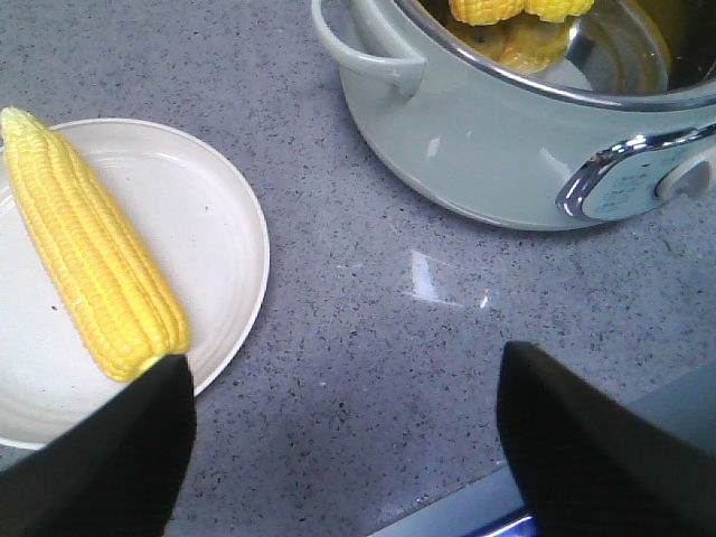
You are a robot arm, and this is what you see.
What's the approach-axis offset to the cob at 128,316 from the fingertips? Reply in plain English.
Roughly 14.2 centimeters.

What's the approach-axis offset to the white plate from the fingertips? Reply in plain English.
Roughly 23.5 centimeters.

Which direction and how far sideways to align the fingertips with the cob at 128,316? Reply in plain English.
I'd say 10.6 centimeters to the left.

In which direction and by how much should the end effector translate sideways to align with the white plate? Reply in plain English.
Probably 9.3 centimeters to the left.

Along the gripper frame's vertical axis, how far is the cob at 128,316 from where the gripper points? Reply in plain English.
Move 6.2 centimeters down.

